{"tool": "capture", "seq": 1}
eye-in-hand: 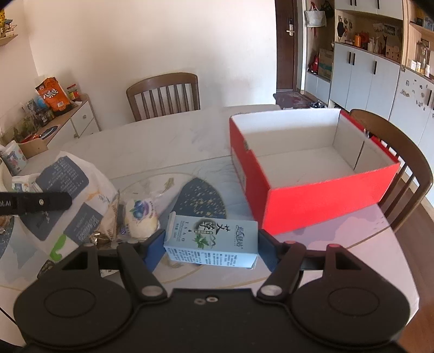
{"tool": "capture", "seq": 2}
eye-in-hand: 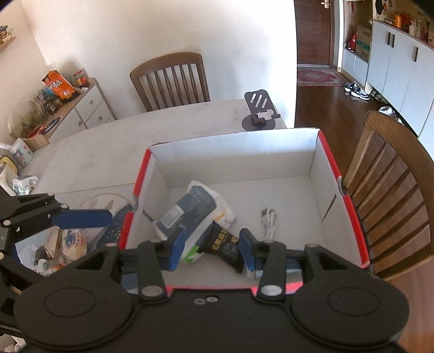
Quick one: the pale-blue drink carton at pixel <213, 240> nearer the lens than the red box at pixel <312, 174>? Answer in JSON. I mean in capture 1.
{"result": true}
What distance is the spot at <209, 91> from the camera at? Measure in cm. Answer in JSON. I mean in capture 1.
{"result_cm": 126}
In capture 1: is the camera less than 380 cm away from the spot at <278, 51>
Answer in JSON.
{"result": true}
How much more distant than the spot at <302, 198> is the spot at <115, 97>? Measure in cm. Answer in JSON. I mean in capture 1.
{"result_cm": 90}
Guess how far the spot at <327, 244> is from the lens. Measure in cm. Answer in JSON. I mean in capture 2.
{"result_cm": 26}
